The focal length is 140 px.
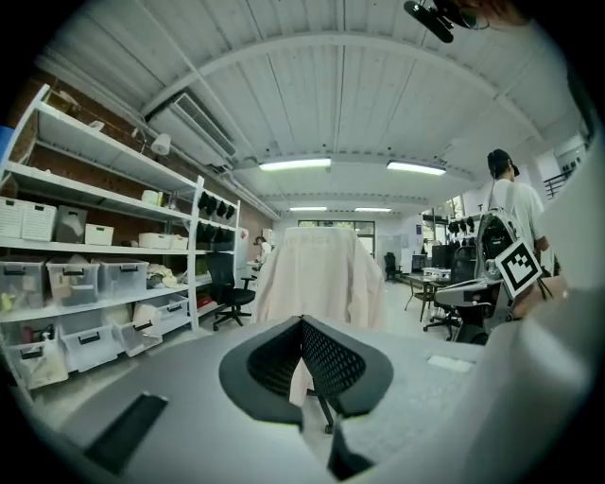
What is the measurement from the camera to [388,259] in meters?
5.105

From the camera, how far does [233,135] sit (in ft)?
6.400

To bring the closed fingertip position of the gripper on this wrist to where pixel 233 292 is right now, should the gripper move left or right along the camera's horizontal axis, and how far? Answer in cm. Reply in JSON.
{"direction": "left", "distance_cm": 100.1}

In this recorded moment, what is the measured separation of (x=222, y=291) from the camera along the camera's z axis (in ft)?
5.311

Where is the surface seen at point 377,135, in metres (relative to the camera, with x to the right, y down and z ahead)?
(1.240, -1.773, 1.880)

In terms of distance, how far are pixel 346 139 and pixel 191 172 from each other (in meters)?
2.821

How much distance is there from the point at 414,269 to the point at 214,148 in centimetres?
766.8

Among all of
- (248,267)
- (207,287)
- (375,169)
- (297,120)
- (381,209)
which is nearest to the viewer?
(297,120)

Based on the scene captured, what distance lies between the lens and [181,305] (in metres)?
1.223

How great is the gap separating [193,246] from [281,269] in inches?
66.29

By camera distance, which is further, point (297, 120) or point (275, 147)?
point (275, 147)

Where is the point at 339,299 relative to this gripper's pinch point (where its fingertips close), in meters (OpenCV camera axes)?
(0.119, 0.140, 0.350)

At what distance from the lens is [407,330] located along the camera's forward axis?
5.201 ft

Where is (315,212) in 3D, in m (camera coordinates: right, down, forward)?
(0.462, -1.116, 5.167)

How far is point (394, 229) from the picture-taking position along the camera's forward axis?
16.390 feet

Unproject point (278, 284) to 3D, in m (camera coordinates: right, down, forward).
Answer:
(-0.085, 0.147, 0.488)

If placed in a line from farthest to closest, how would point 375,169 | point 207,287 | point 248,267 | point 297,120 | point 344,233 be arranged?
point 248,267, point 375,169, point 207,287, point 297,120, point 344,233

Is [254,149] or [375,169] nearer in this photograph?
[254,149]

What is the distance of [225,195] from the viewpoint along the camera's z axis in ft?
10.403

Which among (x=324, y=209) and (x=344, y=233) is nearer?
(x=344, y=233)

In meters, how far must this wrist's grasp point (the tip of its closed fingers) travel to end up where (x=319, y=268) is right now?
0.363

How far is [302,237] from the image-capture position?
50.3 centimetres

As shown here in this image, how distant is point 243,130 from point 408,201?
5112 millimetres

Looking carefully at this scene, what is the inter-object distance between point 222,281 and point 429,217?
7.290 metres

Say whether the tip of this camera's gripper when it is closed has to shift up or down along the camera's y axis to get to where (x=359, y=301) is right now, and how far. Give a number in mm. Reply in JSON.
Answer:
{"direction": "down", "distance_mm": 143}

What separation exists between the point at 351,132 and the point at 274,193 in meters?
3.159

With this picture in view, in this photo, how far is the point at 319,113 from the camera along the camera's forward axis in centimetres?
160.4
